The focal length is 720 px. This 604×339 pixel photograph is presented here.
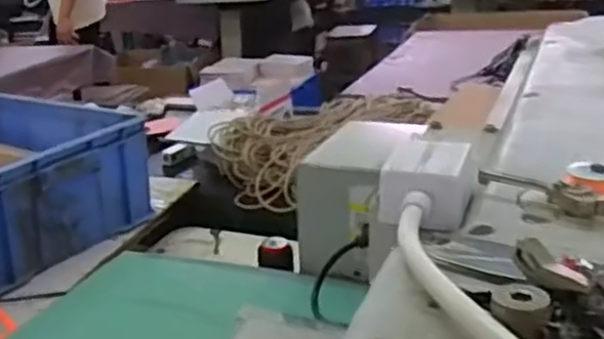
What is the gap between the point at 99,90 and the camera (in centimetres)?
271.9

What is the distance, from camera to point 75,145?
3.117 ft

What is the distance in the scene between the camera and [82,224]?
0.99 m

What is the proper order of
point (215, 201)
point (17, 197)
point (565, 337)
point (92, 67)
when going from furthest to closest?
point (92, 67) > point (215, 201) > point (17, 197) > point (565, 337)

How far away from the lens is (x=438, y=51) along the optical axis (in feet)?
6.62

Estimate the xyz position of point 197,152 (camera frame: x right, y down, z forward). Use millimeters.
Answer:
(-210, -35, 1446)

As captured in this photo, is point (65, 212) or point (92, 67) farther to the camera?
point (92, 67)

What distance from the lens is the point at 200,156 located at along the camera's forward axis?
1.45 metres

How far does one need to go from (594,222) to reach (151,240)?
874 mm

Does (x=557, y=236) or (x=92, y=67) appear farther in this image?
(x=92, y=67)

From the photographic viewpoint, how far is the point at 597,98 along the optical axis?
0.54m

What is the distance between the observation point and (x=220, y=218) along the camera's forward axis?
119.7 cm

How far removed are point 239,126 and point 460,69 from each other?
0.73 m

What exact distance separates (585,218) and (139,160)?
779 millimetres

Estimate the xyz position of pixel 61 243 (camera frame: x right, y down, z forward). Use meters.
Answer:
(-0.331, 0.104, 0.962)

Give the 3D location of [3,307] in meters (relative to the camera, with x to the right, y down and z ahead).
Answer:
(-0.369, 0.174, 0.855)

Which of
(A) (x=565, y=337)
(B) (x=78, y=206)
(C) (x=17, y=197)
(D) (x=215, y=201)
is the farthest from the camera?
(D) (x=215, y=201)

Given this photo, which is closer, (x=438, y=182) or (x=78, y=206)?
(x=438, y=182)

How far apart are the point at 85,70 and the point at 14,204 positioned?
1762 mm

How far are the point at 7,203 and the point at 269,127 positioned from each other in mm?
535

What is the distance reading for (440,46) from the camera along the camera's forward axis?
2.07m

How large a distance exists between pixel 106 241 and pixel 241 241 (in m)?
0.26

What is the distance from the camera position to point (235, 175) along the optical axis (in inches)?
47.63
